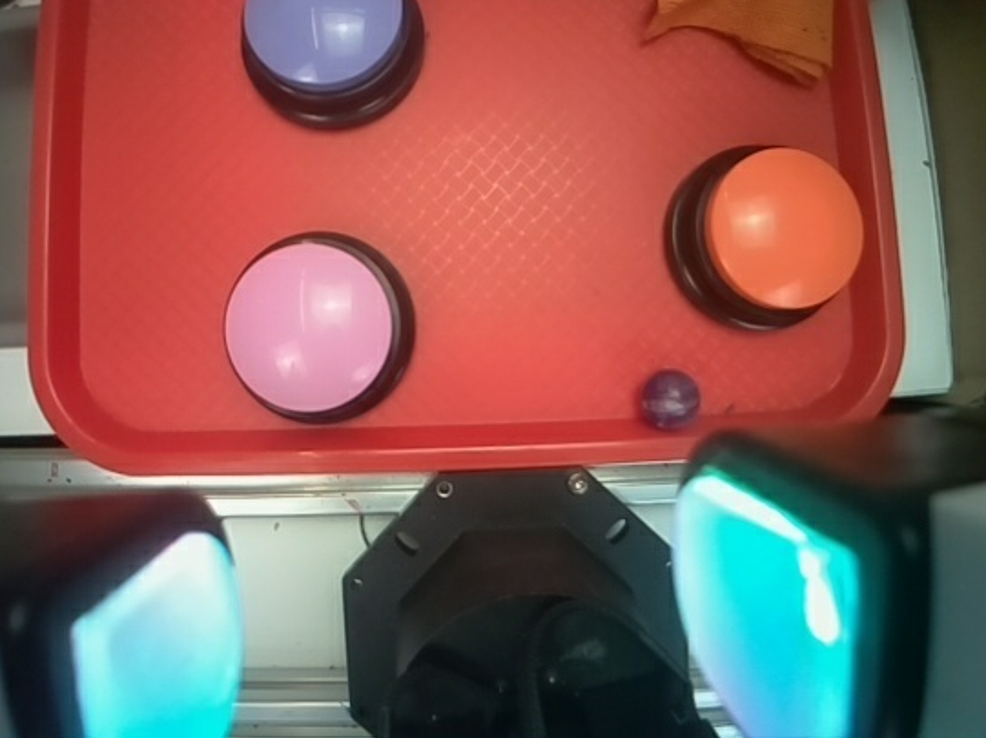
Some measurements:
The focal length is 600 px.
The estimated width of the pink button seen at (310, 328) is 2.5 inches.
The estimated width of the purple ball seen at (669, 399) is 1.0 inches.
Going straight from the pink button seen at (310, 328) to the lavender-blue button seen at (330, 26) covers 5.0 inches.
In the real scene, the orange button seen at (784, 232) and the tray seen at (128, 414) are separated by 11.8 inches, point to point.
